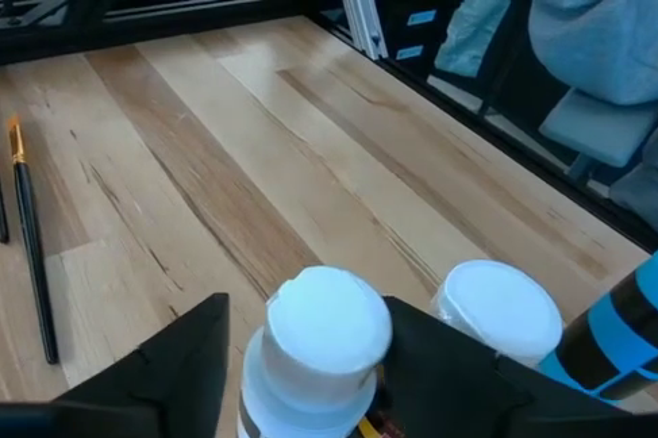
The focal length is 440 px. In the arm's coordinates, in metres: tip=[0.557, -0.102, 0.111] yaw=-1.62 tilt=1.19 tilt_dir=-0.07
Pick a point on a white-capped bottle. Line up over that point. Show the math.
White-capped bottle: at (315, 365)
Going straight down, the gripper lands at: (308, 323)
Gap right in the picture ≈ -0.001 m
Gap up in the picture ≈ -0.021 m
Picture right, in the arm's axes = (cos(yaw), sin(yaw)) = (cos(-1.62), sin(-1.62)) = (-0.049, -0.999)
Picture up, in the arm's axes = (-sin(yaw), cos(yaw)) = (0.999, -0.049)
Move = gap right × picture right + gap up × picture up = -0.001 × (-0.049, -0.999) + (-0.021) × (0.999, -0.049) = (-0.021, 0.002) m
New position = tip + move = (0.557, -0.102) + (-0.021, 0.002) = (0.536, -0.100) m
Distance to move = √((-0.021)² + 0.002²) = 0.021 m
Lined up before moving (within 0.02 m)? 0.021 ≥ 0.02, so no
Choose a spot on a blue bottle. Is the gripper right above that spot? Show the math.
Blue bottle: at (633, 325)
Going straight down, the gripper lands at: (308, 323)
Gap right in the picture ≈ 0.124 m
Gap up in the picture ≈ 0.029 m
Picture right, in the arm's axes = (cos(yaw), sin(yaw)) = (cos(-1.62), sin(-1.62)) = (-0.049, -0.999)
Picture up, in the arm's axes = (-sin(yaw), cos(yaw)) = (0.999, -0.049)
Move = gap right × picture right + gap up × picture up = 0.124 × (-0.049, -0.999) + 0.029 × (0.999, -0.049) = (0.023, -0.125) m
New position = tip + move = (0.557, -0.102) + (0.023, -0.125) = (0.580, -0.227) m
Distance to move = √(0.023² + (-0.125)²) = 0.127 m
Lined up (within 0.02 m)? 0.127 ≥ 0.02, so no
